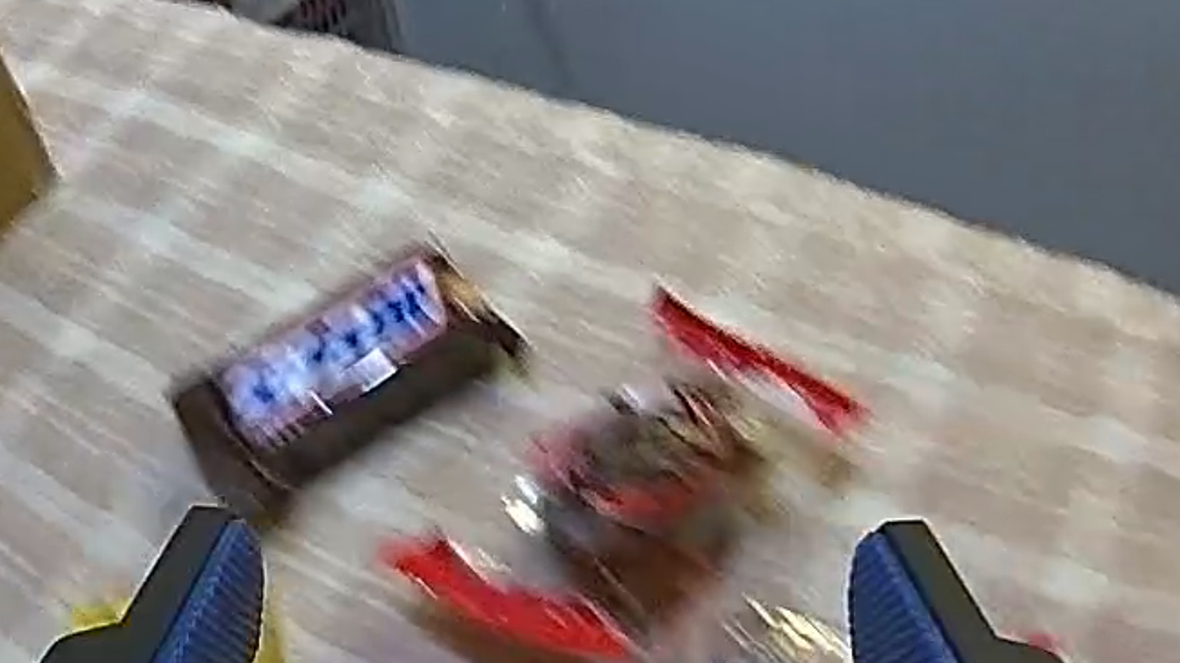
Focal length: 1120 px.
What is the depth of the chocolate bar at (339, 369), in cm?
25.1
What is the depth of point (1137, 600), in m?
0.20
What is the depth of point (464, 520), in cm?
23.4
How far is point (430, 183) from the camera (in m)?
0.30
